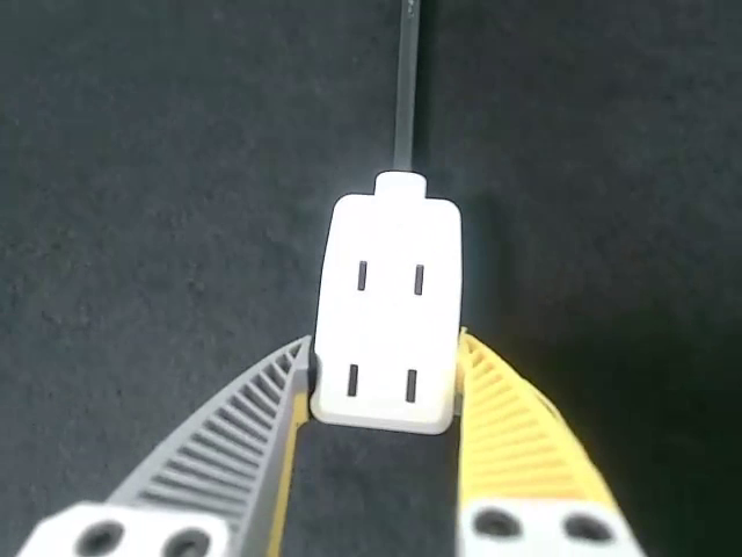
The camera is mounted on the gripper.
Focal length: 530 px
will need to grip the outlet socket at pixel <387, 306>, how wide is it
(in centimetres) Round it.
3 centimetres
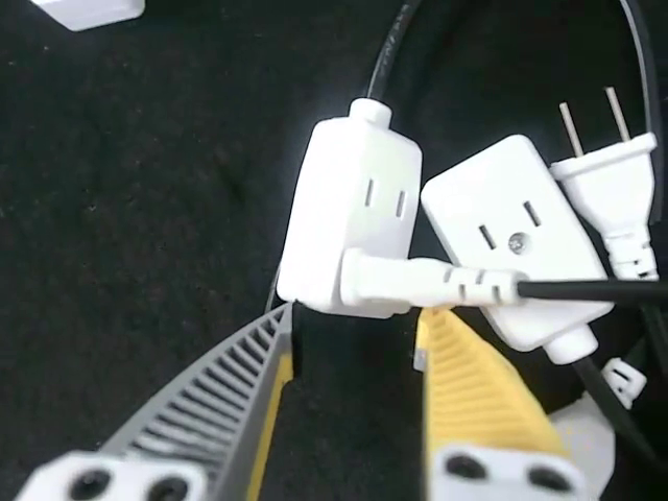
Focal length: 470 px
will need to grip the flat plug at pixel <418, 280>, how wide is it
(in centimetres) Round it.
1 centimetre
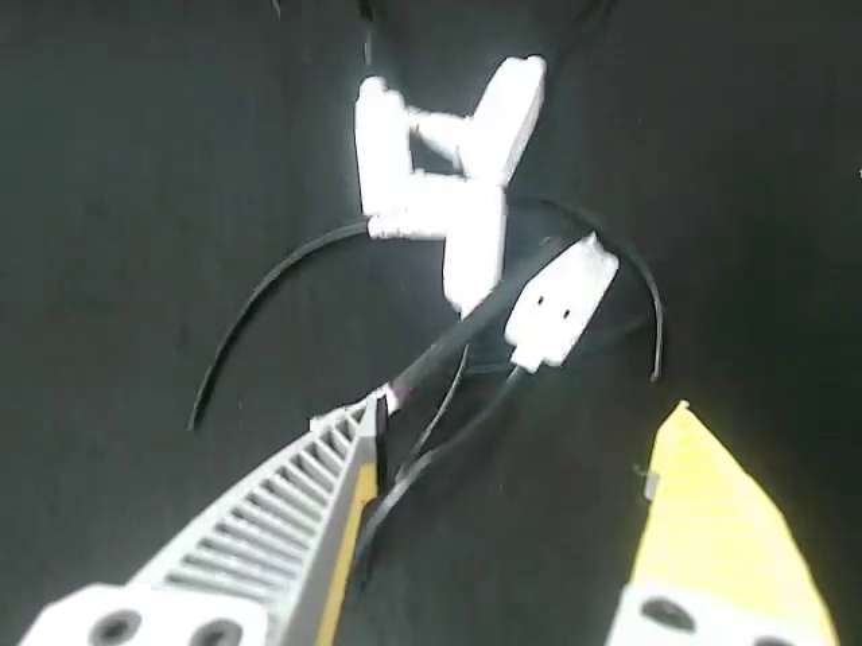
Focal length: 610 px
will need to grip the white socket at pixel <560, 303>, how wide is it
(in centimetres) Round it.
3 centimetres
